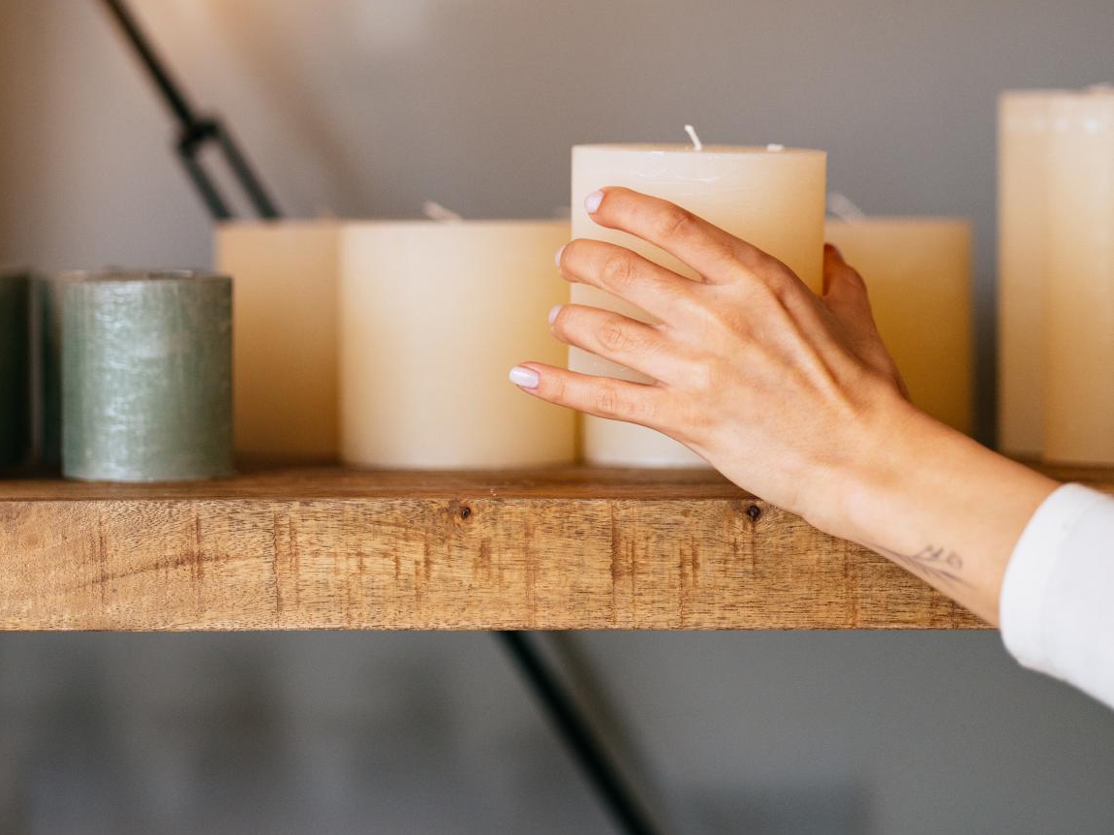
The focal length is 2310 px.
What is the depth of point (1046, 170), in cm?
121.3
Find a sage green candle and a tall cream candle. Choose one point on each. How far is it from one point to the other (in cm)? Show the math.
Sage green candle: pixel (145, 376), depth ~ 113.2 cm
Tall cream candle: pixel (1021, 267), depth ~ 124.0 cm
Gap across the image ~ 46.2 cm
Depth gap = 124.0 - 113.2 = 10.8 cm
Total distance = sqrt(gap across the image**2 + depth gap**2) = sqrt(46.2**2 + 10.8**2) = 47.4 cm
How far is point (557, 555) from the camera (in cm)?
107.5
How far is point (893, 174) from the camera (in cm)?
146.7
